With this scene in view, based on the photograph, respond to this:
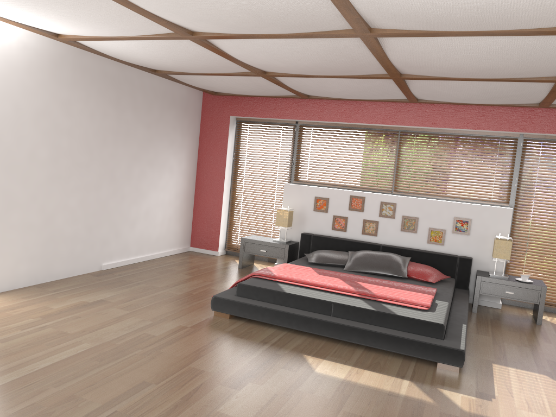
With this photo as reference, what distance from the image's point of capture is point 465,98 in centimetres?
501

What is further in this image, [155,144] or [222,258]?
[222,258]

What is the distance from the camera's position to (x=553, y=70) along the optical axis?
12.2 feet

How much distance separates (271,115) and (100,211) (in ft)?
8.92

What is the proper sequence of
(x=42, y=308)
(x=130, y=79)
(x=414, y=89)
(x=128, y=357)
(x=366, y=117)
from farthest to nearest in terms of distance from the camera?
1. (x=366, y=117)
2. (x=130, y=79)
3. (x=414, y=89)
4. (x=42, y=308)
5. (x=128, y=357)

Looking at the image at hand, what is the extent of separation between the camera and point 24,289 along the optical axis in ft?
15.4

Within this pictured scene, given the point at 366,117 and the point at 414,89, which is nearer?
the point at 414,89

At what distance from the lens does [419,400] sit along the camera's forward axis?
3115 millimetres

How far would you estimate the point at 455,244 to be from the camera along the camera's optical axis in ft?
19.4

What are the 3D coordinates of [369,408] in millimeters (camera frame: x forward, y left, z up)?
(2954, -561, -1224)

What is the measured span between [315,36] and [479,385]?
276 cm

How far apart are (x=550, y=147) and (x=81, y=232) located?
5514mm

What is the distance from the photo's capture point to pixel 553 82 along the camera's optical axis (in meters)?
4.13

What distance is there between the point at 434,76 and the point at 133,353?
347 cm

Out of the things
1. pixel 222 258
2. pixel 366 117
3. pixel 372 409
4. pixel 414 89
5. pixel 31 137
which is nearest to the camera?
pixel 372 409

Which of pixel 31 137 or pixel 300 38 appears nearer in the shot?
pixel 300 38

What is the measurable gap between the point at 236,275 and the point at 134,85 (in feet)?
8.72

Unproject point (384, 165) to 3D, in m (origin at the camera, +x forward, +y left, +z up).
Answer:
(6.47, -1.43, 0.58)

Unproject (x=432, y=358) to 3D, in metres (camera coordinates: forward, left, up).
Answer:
(3.69, -1.18, -1.15)

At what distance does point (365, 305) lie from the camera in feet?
13.6

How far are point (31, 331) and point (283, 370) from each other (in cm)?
193

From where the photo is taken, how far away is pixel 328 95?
231 inches

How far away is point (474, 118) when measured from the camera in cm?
586
